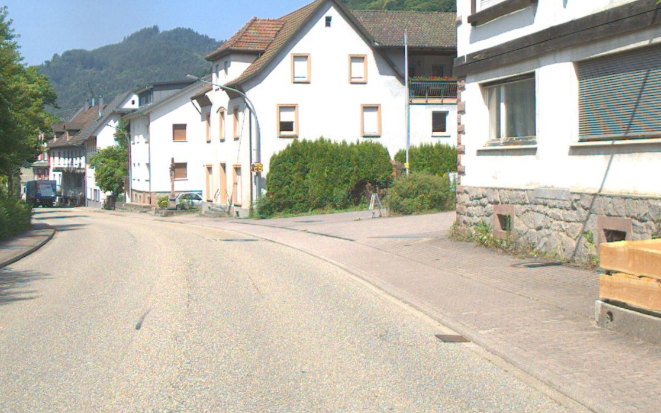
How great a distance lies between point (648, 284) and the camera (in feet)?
30.8

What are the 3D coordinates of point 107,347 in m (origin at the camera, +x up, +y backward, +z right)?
(-1.32, -9.32, -2.19)

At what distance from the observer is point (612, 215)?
15579mm

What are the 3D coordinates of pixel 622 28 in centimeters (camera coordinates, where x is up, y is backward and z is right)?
(261, -1489, 446)

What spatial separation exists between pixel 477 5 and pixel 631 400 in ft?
49.2

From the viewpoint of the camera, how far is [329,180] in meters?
48.9

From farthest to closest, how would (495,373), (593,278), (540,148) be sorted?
1. (540,148)
2. (593,278)
3. (495,373)

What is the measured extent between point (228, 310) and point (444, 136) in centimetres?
4556

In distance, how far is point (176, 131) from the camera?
76424 millimetres

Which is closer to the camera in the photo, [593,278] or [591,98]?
[593,278]

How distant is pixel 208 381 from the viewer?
25.4ft

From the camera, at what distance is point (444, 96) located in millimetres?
59897

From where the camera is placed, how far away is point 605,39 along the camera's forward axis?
15702mm

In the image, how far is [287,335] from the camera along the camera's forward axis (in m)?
10.3

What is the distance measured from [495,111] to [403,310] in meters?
9.73

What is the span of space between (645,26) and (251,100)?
39.3m

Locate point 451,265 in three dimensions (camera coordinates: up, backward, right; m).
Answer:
(-1.03, -17.71, 2.22)

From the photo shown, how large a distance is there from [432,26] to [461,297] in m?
46.8

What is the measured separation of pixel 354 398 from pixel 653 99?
29.6 feet

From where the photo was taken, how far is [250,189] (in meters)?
52.7

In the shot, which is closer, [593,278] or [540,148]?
[593,278]

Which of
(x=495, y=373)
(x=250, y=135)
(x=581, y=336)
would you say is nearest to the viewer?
(x=495, y=373)

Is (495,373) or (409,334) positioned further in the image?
(409,334)
